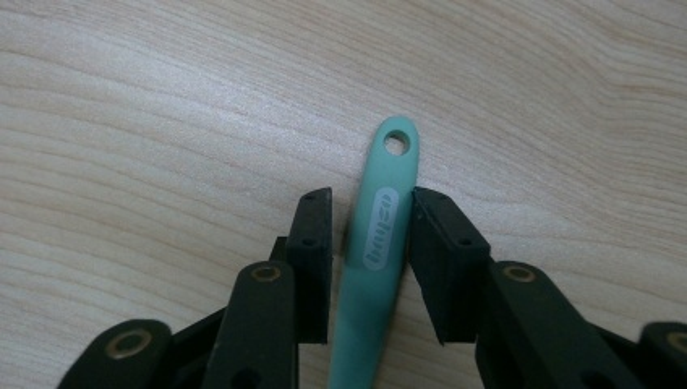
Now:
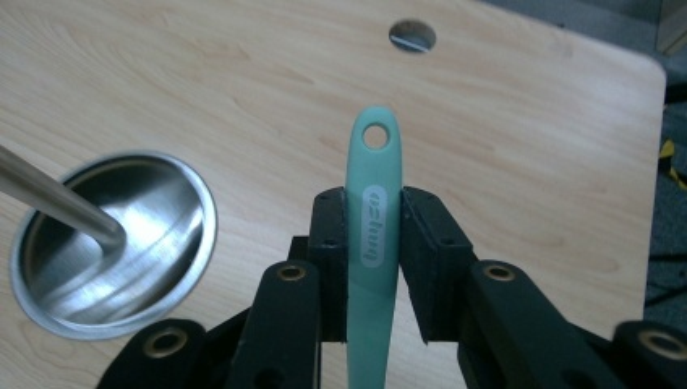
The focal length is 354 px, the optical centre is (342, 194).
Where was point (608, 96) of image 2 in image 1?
out of view
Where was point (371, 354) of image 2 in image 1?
moved
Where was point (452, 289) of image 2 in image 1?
on the gripper
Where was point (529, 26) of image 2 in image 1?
out of view
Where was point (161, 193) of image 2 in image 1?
out of view
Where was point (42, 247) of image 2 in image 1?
out of view
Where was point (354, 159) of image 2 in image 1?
moved
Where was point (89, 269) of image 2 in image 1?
out of view
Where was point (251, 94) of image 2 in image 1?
out of view
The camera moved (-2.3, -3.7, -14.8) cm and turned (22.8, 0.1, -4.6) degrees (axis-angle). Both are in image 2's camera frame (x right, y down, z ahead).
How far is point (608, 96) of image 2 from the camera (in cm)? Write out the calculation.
Match in image 1: out of view, so can't triangulate
Depth: about 33.9 cm
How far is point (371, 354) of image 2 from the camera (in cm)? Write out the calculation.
Match in image 1: it moved, so can't triangulate
Depth: about 12.2 cm
